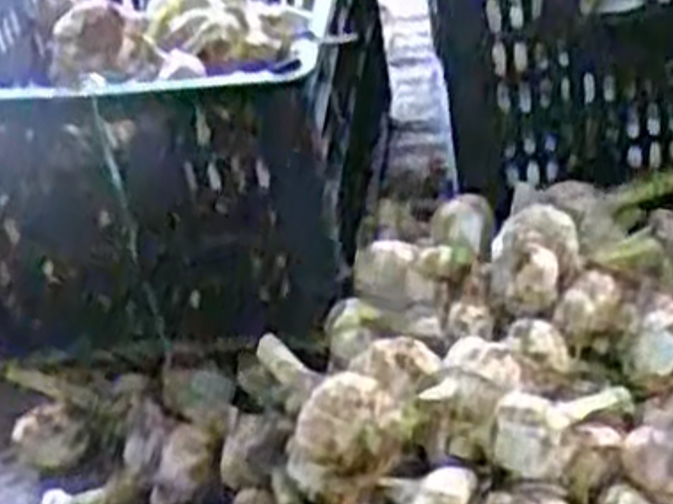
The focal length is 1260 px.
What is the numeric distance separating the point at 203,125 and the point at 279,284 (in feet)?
0.449

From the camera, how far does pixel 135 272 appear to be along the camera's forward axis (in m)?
0.978

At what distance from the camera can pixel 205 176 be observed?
940 millimetres

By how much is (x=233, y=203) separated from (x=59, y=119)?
0.135 meters

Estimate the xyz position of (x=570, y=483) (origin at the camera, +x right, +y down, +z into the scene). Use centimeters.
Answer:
(14.1, 14.0, 75.2)

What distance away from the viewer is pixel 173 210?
0.970 m

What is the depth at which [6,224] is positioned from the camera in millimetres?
937

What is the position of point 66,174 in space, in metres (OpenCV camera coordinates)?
(-0.190, -0.055, 0.922)

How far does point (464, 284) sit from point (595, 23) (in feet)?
0.931

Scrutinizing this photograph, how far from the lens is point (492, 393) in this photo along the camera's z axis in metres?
0.770

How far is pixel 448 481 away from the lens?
0.741m

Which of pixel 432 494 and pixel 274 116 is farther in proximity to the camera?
pixel 274 116

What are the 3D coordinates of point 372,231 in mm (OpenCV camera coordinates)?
(28, -16, 988)

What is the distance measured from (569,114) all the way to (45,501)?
1.668ft

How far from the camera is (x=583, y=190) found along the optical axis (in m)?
0.982

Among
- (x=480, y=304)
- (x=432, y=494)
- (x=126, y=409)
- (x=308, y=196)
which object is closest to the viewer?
(x=432, y=494)

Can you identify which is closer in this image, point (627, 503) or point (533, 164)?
point (627, 503)

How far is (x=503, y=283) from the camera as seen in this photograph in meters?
0.847

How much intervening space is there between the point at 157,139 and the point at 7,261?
0.141 m

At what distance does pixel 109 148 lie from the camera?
0.909 meters

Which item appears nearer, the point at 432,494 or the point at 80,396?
the point at 432,494

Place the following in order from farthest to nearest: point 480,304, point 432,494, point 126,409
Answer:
point 126,409
point 480,304
point 432,494

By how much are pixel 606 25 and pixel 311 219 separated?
0.285 meters
